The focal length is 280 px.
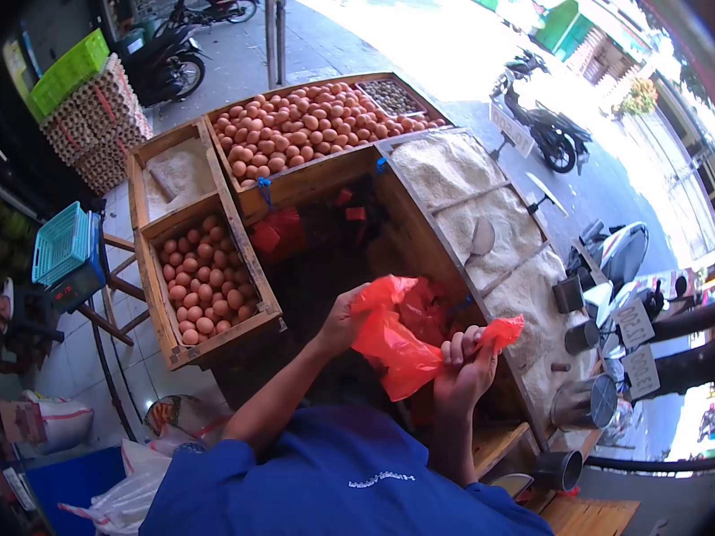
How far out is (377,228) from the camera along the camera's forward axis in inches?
45.61

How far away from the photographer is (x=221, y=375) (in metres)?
1.173

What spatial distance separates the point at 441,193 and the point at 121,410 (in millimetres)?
2094

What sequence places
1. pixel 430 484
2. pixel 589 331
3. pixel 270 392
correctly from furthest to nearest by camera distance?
pixel 589 331 → pixel 270 392 → pixel 430 484

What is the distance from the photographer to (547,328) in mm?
729

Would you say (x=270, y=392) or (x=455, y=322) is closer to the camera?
(x=270, y=392)

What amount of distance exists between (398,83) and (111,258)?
1.948 m

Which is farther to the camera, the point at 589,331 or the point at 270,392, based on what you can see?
the point at 589,331

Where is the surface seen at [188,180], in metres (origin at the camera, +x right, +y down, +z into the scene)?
(-0.618, -0.328, 0.834)

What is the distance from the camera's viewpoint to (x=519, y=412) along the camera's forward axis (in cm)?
68.9

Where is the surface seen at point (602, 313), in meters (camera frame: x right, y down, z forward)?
(1.337, 0.233, 1.036)

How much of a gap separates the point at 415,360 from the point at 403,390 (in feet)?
0.527

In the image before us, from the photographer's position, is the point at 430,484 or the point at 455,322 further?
the point at 455,322

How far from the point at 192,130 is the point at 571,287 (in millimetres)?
1502

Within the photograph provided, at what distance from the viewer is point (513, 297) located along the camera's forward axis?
75.7 cm

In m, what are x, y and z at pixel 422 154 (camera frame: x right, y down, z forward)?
(0.233, -0.412, 0.916)

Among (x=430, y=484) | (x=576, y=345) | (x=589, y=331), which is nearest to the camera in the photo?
(x=430, y=484)

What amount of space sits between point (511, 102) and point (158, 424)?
4.261 m

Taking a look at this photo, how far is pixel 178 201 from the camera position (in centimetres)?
81.2

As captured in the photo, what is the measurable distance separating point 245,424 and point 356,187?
2.973 ft

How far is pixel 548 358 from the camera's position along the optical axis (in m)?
0.722

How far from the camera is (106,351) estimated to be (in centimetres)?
112.1

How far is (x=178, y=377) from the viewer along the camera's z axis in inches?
48.86
